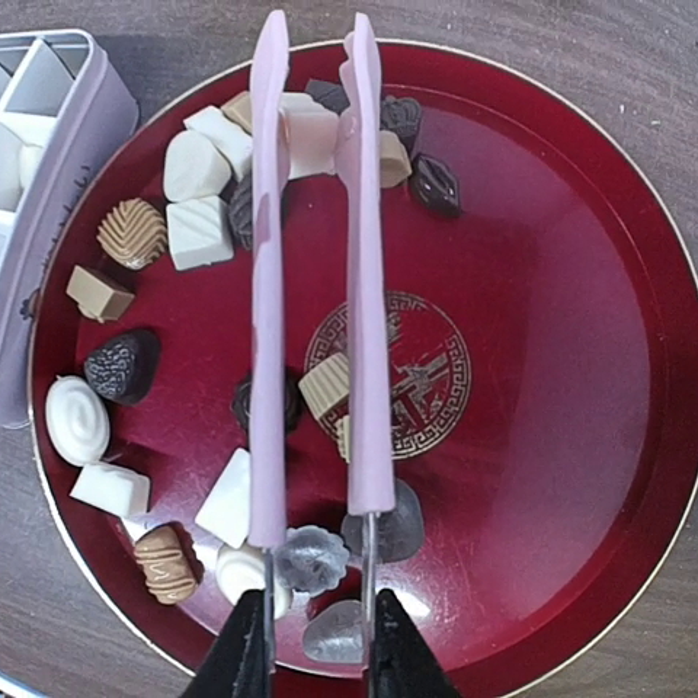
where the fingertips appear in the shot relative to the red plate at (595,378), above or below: below
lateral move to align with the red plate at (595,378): 5.0 in to the right
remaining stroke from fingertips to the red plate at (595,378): 4.5 in
